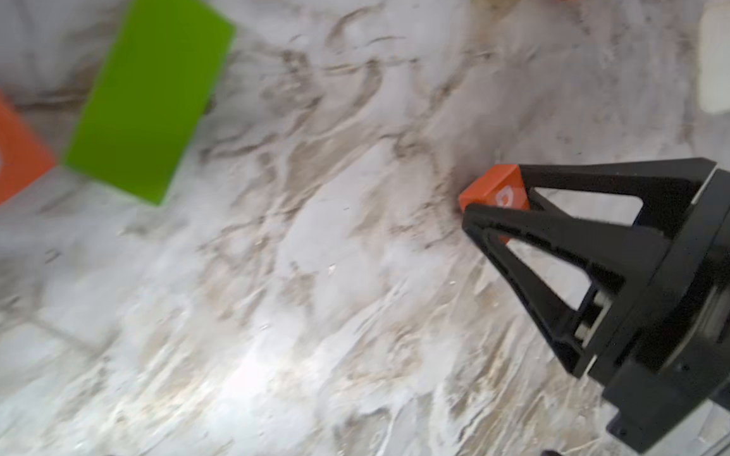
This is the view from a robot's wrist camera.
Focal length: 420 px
Which would the camera see as farther away: the green bar at (x=151, y=84) or point (x=674, y=314)?
point (x=674, y=314)
Please tell me whether point (x=229, y=451) or point (x=14, y=210) is farther from the camera.
point (x=229, y=451)
Work out how far point (x=2, y=147) is from the camera's viewpoint. Report lengths in mm. Number only.
104
How far does point (x=417, y=38) lie from the point of view of this shot? Report lengths in mm. Number only.
192
Give me the depth of point (x=235, y=94). Report lengths in mm. Number only.
150
The green bar at (x=151, y=84) is how far from point (x=417, y=38)? Report lengths in mm. Number only.
118
